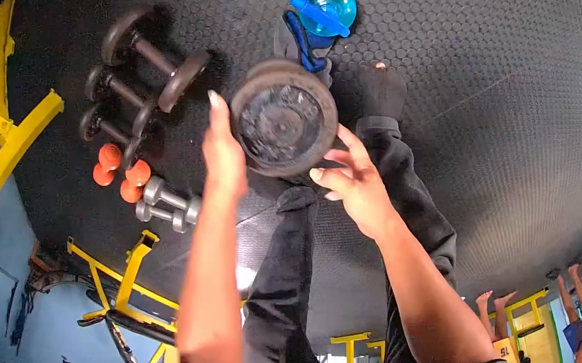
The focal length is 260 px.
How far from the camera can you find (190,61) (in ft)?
1.407

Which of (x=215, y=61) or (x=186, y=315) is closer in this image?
(x=186, y=315)

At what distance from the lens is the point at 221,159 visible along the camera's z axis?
289mm

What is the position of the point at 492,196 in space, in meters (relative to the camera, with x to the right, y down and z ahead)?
(0.688, 0.062, 0.704)

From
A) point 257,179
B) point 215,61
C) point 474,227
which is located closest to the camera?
point 215,61

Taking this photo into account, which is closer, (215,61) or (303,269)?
(215,61)

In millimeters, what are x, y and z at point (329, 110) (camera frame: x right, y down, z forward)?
(46, -86, 307)

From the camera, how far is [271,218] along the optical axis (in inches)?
34.87

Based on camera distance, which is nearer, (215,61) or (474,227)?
(215,61)

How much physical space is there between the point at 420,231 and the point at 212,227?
1.014 feet

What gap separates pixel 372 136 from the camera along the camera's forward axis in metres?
0.547

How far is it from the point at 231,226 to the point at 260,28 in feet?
1.235

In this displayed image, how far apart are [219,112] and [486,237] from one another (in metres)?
1.191

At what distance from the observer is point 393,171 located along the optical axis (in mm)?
450

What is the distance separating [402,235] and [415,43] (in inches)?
14.99

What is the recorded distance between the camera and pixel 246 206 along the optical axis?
34.62 inches

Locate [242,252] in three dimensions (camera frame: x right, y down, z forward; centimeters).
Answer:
(-22.6, 32.2, 113.9)

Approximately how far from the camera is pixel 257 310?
470mm

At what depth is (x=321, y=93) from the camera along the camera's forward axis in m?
0.297

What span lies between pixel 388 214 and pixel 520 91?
532 millimetres

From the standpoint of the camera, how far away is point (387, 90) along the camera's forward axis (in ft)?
1.646

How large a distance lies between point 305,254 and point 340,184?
0.369m

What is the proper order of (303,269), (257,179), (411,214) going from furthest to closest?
1. (257,179)
2. (303,269)
3. (411,214)
